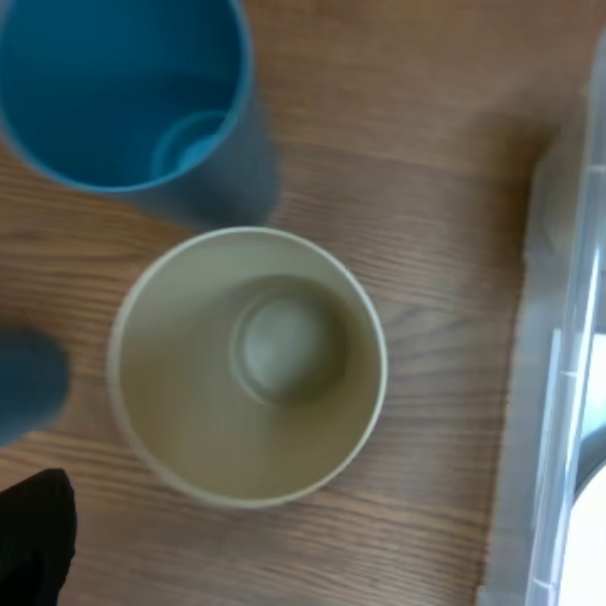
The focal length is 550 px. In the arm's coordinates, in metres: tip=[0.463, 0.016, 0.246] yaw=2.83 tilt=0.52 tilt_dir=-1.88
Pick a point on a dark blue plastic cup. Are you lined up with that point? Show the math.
Dark blue plastic cup: pixel (122, 100)
Going straight down, the gripper lands at: (343, 388)
Error right in the picture ≈ -0.114 m
Error up in the picture ≈ 0.147 m
Picture right, in the arm's axes = (cos(yaw), sin(yaw)) = (cos(2.83), sin(2.83)) = (-0.952, 0.307)
Picture up, in the arm's axes = (-sin(yaw), cos(yaw)) = (-0.307, -0.952)
Move = error right × picture right + error up × picture up = -0.114 × (-0.952, 0.307) + 0.147 × (-0.307, -0.952) = (0.063, -0.175) m
New position = tip + move = (0.463, 0.016) + (0.063, -0.175) = (0.526, -0.159) m
Distance to move = √(0.063² + (-0.175)²) = 0.186 m
Lined up (within 0.02 m)? 0.186 ≥ 0.02, so no
